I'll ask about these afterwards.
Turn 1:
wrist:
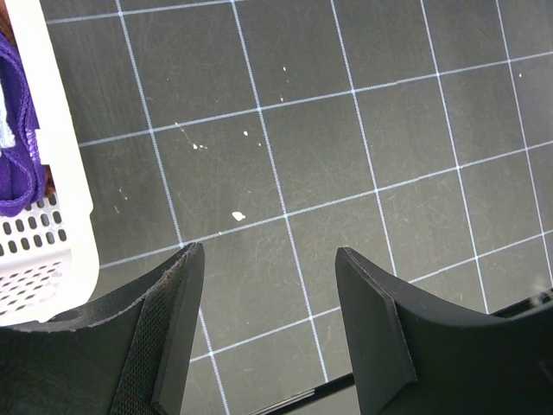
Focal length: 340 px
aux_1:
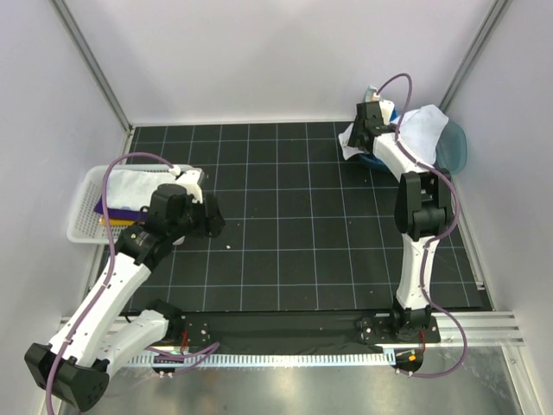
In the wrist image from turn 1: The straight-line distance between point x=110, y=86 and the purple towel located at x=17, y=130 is 4.1 inches.
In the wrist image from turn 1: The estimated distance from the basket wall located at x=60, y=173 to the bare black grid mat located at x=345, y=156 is 10.1 inches.
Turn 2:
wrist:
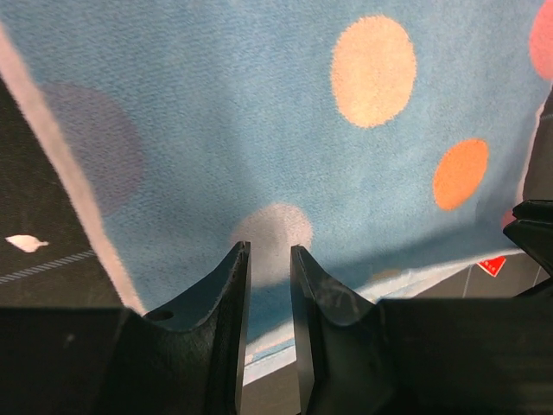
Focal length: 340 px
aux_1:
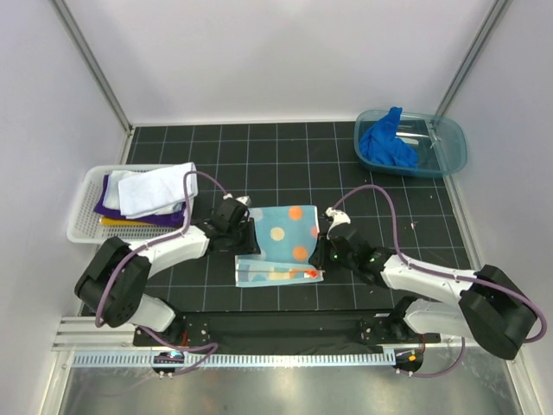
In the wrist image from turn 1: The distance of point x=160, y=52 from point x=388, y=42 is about 9.4 inches.
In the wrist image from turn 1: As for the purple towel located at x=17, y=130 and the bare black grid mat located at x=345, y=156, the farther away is the bare black grid mat.
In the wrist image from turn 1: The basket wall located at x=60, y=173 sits 7.9 inches from the camera.
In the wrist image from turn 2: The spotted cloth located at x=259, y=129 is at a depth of 5.3 inches.
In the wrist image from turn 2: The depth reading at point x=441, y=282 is 10.1 inches.
